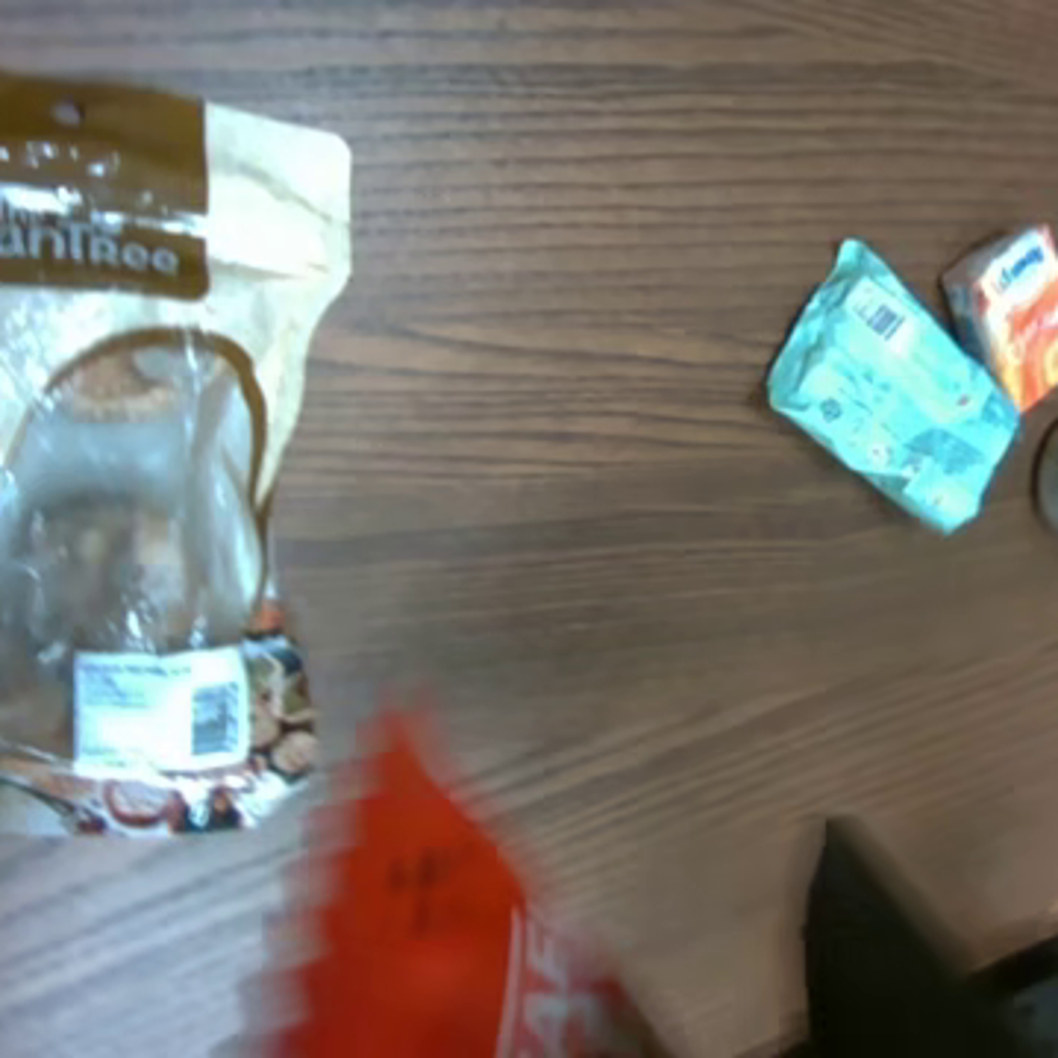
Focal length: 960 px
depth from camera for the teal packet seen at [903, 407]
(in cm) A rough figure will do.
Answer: 42 cm
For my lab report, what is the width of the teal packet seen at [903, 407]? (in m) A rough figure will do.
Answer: 0.07 m
